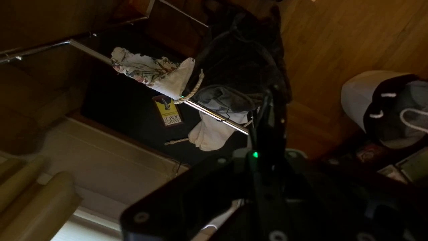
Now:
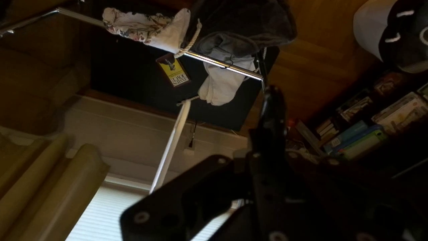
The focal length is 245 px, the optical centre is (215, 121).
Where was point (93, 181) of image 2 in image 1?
[60, 214]
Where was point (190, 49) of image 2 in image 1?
[190, 98]
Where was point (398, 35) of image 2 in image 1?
[381, 113]
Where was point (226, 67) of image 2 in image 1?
[222, 120]
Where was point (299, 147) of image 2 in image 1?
hidden
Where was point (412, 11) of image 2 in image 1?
[395, 94]
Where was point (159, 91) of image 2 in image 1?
[150, 127]
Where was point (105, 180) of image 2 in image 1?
[75, 214]
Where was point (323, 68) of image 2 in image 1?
[310, 129]
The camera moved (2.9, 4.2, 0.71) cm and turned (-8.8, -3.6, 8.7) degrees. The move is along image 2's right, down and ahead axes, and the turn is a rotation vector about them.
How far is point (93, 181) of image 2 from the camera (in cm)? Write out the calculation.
In image 1: (60, 214)
Lens distortion: small
With the camera's turn undone = (60, 214) rotated by (8.8, 3.6, -8.7) degrees = (99, 190)
Parallax in y = 190 − 181 = 9 px, too small to triangulate
Depth by eye ≈ 120.2 cm
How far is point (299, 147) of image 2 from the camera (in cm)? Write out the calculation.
In image 1: hidden, so can't triangulate
Depth by eye ≈ 213.3 cm
